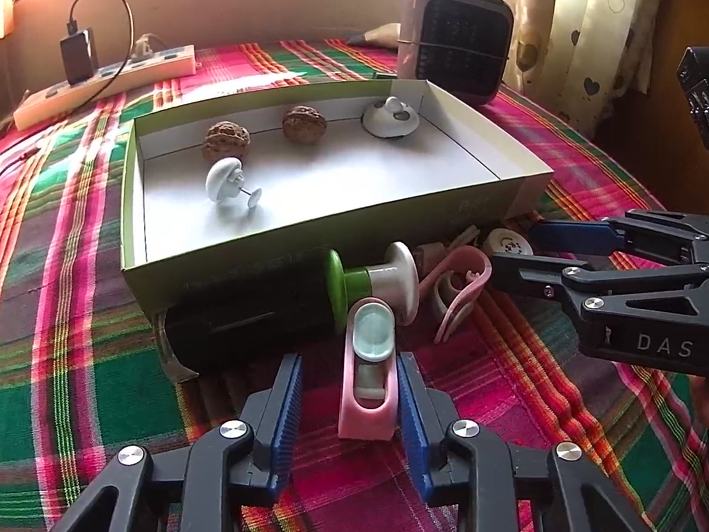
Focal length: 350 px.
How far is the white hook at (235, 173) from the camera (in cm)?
18.4
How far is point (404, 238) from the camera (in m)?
0.166
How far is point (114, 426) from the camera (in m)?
0.101
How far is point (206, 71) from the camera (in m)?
0.347
